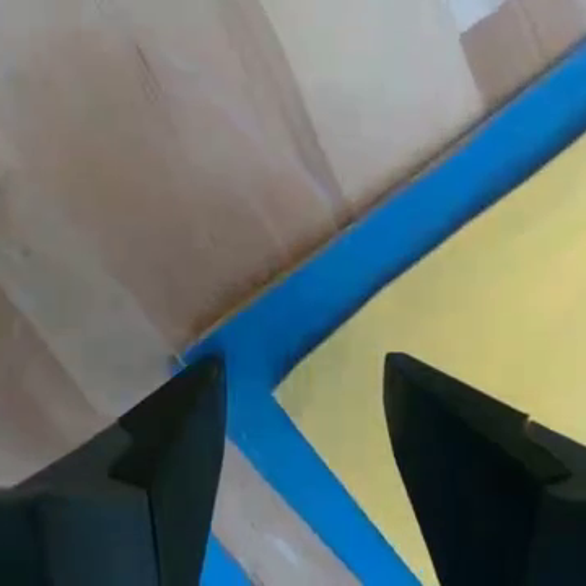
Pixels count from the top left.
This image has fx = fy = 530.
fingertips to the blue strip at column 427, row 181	5cm.
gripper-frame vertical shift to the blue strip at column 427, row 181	Up: 4cm.
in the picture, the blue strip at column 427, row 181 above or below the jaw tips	Above.
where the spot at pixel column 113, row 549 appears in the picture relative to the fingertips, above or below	Below.
